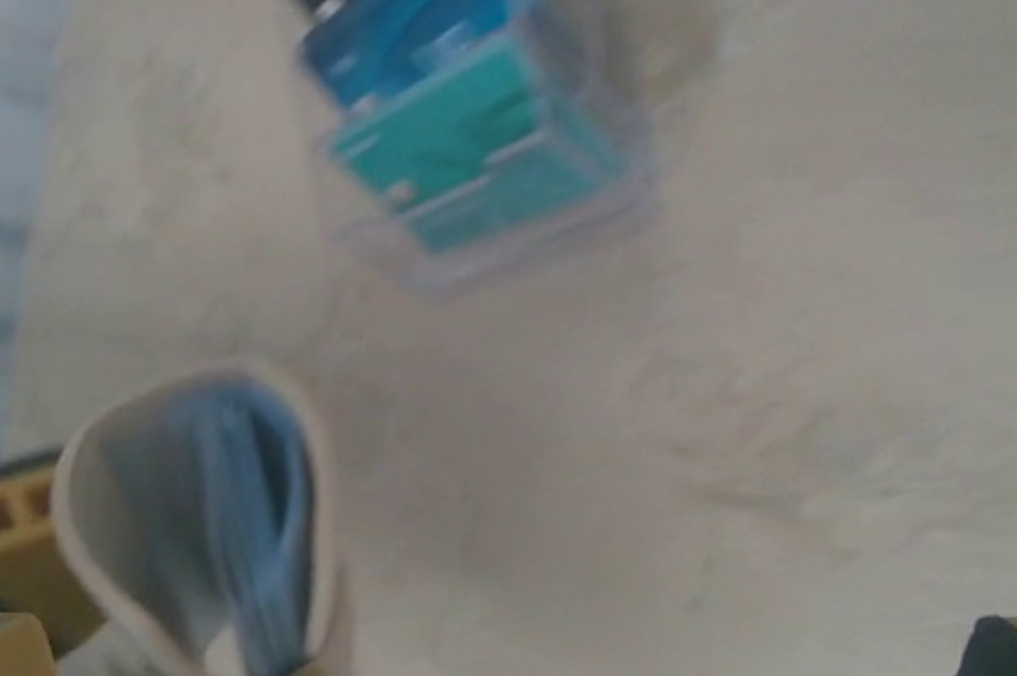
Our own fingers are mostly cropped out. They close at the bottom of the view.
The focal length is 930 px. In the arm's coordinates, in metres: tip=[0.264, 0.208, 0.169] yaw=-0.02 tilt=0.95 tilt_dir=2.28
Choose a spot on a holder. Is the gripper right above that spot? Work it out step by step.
Holder: pixel (203, 531)
Where the gripper would land: (993, 569)
Gap right in the image ≈ -0.136 m
Gap up in the image ≈ 0.008 m
Image right, in the arm's axes = (cos(yaw), sin(yaw)) = (cos(-0.02), sin(-0.02)) = (1.000, -0.020)
Image up, in the arm's axes = (-sin(yaw), cos(yaw)) = (0.020, 1.000)
Move = gap right × image right + gap up × image up = -0.136 × (1.000, -0.020) + 0.008 × (0.020, 1.000) = (-0.136, 0.011) m
New position = tip + move = (0.264, 0.208) + (-0.136, 0.011) = (0.128, 0.219) m
Length of the move = √((-0.136)² + 0.011²) = 0.136 m
Lined up (within 0.02 m)? 0.136 ≥ 0.02, so no
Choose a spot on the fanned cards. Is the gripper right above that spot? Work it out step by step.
Fanned cards: pixel (449, 97)
Where the gripper would land: (993, 569)
Gap right in the image ≈ -0.124 m
Gap up in the image ≈ 0.135 m
Image right, in the arm's axes = (cos(yaw), sin(yaw)) = (cos(-0.02), sin(-0.02)) = (1.000, -0.020)
Image up, in the arm's axes = (-sin(yaw), cos(yaw)) = (0.020, 1.000)
Move = gap right × image right + gap up × image up = -0.124 × (1.000, -0.020) + 0.135 × (0.020, 1.000) = (-0.121, 0.137) m
New position = tip + move = (0.264, 0.208) + (-0.121, 0.137) = (0.143, 0.345) m
Length of the move = √((-0.121)² + 0.137²) = 0.183 m
Lined up (within 0.02 m)? 0.183 ≥ 0.02, so no
